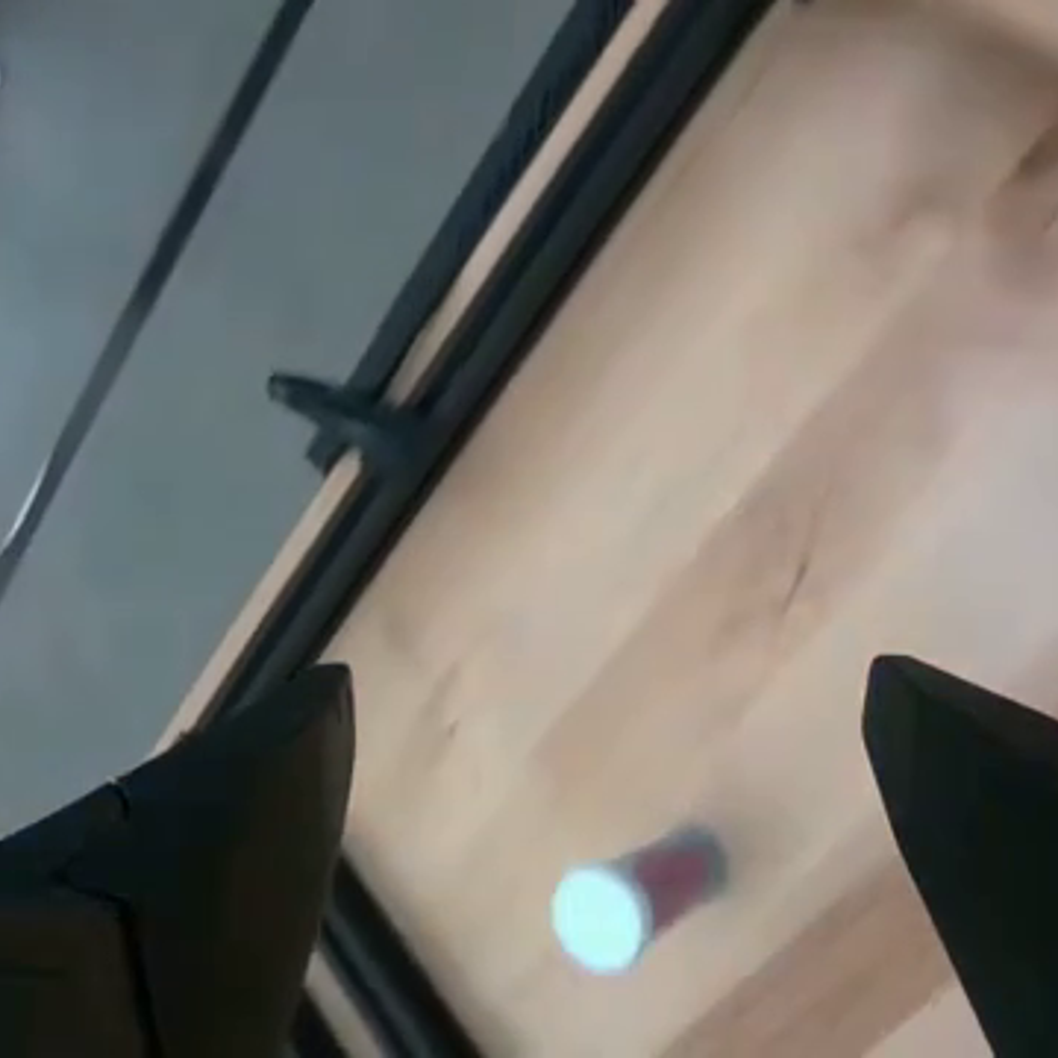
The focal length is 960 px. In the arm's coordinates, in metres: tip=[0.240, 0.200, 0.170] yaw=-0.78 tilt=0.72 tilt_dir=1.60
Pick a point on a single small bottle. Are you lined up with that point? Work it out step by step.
Single small bottle: at (618, 900)
Where the gripper would land if lowered vertically: (910, 675)
Gap right in the image ≈ -0.060 m
Gap up in the image ≈ -0.056 m
Image right, in the arm's axes = (cos(yaw), sin(yaw)) = (cos(-0.78), sin(-0.78)) = (0.711, -0.703)
Image up, in the arm's axes = (-sin(yaw), cos(yaw)) = (0.703, 0.711)
Move = gap right × image right + gap up × image up = -0.060 × (0.711, -0.703) + (-0.056) × (0.703, 0.711) = (-0.082, 0.002) m
Goal = tip + move = (0.240, 0.200) + (-0.082, 0.002) = (0.158, 0.202) m
Length of the move = √((-0.082)² + 0.002²) = 0.082 m
Lined up (within 0.02 m)? 0.082 ≥ 0.02, so no
